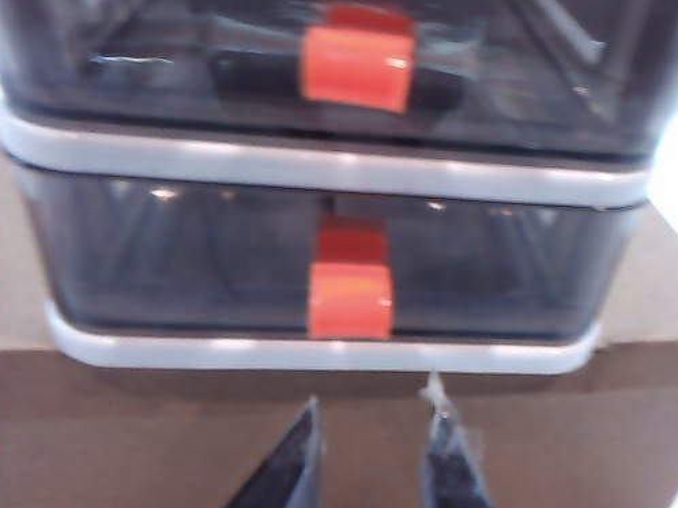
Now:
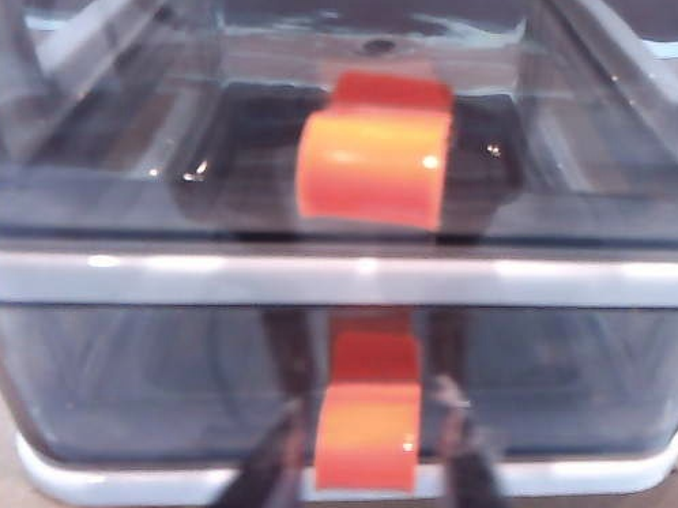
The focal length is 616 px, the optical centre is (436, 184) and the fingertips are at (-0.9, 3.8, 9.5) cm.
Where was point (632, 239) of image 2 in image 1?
[547, 148]
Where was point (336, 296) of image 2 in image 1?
[325, 181]
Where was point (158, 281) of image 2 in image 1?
[184, 159]
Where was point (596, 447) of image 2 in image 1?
[526, 334]
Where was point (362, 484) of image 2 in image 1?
[348, 331]
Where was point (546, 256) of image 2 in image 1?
[482, 159]
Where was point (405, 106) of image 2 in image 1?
[380, 28]
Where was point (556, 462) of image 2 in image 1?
[494, 344]
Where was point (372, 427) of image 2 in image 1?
[354, 287]
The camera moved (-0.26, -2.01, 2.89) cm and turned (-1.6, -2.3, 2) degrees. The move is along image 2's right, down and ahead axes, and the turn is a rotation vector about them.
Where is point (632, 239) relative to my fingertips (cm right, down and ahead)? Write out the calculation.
Match in image 1: (547, 148)
Lens distortion: small
Without the rotation = (547, 148) rotated by (1.6, 2.3, -2) degrees = (571, 126)
Disparity in y = 126 - 239 = -113 px
Pixels from centre = 126 - 184 = -58 px
Depth = (focal length * move down - pixels from centre * move ahead) / disparity = (616 * (-2.01) - (-58) * 2.89) / (-113) = (-1238.16 - (-167.62)) / (-113) = -1070.54 / (-113) = 9.5 cm
Right of the camera = (x - centre x) * depth / focal length = (632 - 436) * 9.5 / 616 = 3.0 cm
Down from the camera = (y - centre y) * depth / focal length = (239 - 184) * 9.5 / 616 = 0.8 cm
From the fingertips = (right, down, depth) - fingertips = (3.0, 0.8, 9.5) - (-0.9, 3.8, 9.5) = (3.9, -3.0, 0.0) cm
Between the fingers? no
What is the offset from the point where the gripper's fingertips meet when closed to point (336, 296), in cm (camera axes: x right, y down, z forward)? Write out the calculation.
Match in image 1: (325, 181)
Lens distortion: small
Without the rotation = (325, 181) rotated by (1.6, 2.3, -2) degrees = (350, 167)
Disparity in y = 167 - 296 = -129 px
Pixels from centre = 167 - 184 = -17 px
Depth = (focal length * move down - pixels from centre * move ahead) / disparity = (616 * (-2.01) - (-17) * 2.89) / (-129) = (-1238.16 - (-49.13)) / (-129) = -1189.03 / (-129) = 9.2 cm
Right of the camera = (x - centre x) * depth / focal length = (336 - 436) * 9.2 / 616 = -1.5 cm
Down from the camera = (y - centre y) * depth / focal length = (296 - 184) * 9.2 / 616 = 1.7 cm
From the fingertips = (right, down, depth) - fingertips = (-1.5, 1.7, 9.2) - (-0.9, 3.8, 9.5) = (-0.6, -2.1, -0.3) cm
Between the fingers? no
